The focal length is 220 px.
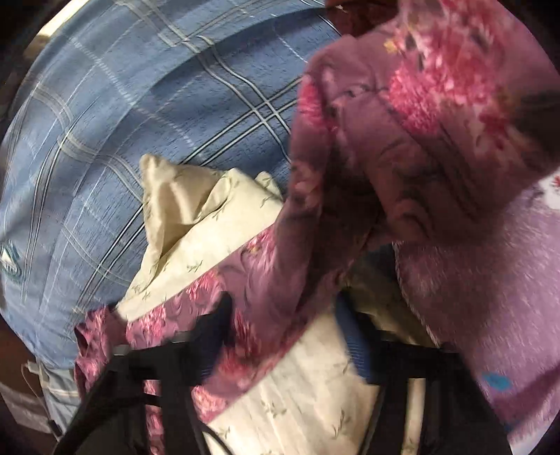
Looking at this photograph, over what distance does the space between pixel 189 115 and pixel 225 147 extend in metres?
0.047

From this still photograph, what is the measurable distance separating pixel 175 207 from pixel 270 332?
0.459 ft

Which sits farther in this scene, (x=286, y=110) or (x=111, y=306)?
(x=111, y=306)

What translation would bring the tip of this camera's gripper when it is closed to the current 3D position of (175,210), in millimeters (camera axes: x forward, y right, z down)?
(54, -99, -60)

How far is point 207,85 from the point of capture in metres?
0.147

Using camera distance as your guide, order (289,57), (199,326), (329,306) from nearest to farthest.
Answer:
(199,326) → (329,306) → (289,57)

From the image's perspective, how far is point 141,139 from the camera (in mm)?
162

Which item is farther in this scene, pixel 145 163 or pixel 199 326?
pixel 145 163

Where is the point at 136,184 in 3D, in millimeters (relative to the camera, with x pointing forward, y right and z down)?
(191, -157, -55)

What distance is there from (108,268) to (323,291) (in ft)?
1.046

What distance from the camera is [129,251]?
23.9 cm

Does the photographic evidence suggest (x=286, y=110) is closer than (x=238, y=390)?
No

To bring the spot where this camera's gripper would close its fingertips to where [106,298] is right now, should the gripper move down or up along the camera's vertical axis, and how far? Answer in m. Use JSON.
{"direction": "down", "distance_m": 0.076}

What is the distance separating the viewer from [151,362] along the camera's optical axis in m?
0.052

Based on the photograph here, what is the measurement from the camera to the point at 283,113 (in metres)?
0.175

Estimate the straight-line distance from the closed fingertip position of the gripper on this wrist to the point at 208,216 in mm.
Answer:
113

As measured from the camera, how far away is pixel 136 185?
19.2 cm

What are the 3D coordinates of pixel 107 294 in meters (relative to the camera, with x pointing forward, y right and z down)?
(0.279, -0.305, 0.103)

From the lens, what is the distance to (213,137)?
0.176 meters

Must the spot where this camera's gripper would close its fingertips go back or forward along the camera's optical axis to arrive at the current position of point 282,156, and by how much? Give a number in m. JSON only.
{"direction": "forward", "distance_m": 0.068}

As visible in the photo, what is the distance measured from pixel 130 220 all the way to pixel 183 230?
3.33 inches

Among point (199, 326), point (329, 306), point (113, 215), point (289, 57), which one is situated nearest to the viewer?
point (199, 326)

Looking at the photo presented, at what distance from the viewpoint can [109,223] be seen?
0.211 m

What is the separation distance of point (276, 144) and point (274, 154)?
0.010 metres

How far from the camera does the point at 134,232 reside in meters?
0.224

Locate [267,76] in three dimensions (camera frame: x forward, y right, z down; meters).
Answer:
(0.153, -0.013, -0.140)

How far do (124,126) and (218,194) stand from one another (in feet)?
0.408
